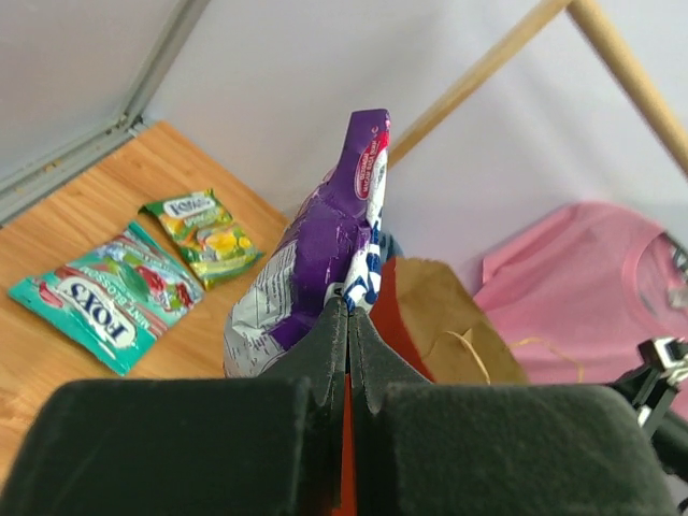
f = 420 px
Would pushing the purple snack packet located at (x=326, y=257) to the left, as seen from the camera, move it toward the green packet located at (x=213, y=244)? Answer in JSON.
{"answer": "yes"}

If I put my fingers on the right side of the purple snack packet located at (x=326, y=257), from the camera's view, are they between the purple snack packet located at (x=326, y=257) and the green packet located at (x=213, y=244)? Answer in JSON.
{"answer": "no"}

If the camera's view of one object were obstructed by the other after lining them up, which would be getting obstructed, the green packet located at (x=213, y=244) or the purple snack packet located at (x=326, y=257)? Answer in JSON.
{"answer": "the green packet"}

